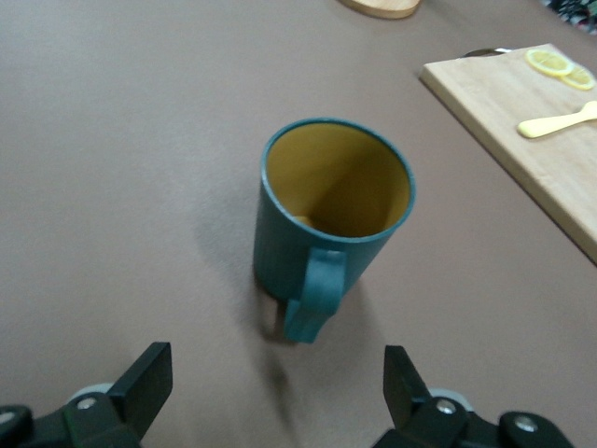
Along the horizontal axis, is the end effector left of the bamboo cutting board located at (x=494, y=92)? Reply YES or NO. Answer: YES
Which horizontal direction in the frame leads the bamboo cutting board located at (x=494, y=92) to the handle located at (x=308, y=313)? Answer: left
The bamboo cutting board located at (x=494, y=92) stays put; to reach it, must the handle move farther from the camera or closer to it? Answer: farther
If someone slid the bamboo cutting board located at (x=494, y=92) over to the handle, would it travel up or down in the frame? Answer: down
